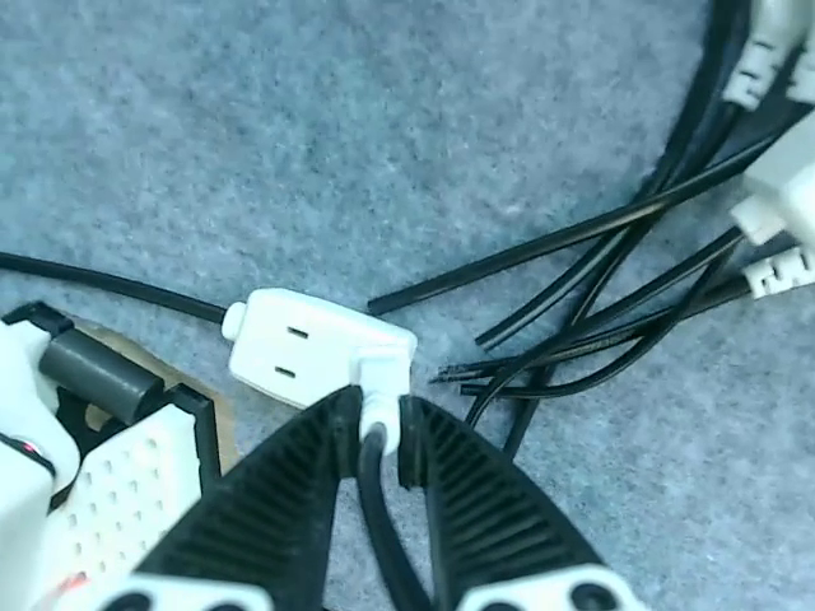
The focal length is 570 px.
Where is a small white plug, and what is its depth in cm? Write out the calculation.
Pixel: (301, 344)
Endpoints: (295, 405), (331, 303)
Apparent size = √((331 − 295)² + (405 − 303)²) = 108 px
Real size ≈ 3.1 cm
Depth = focal length × real size / apparent size = 570 × 3.1 / 108 = 16.4 cm
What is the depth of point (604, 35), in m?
0.15
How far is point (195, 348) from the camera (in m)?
0.18
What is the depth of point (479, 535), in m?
0.09
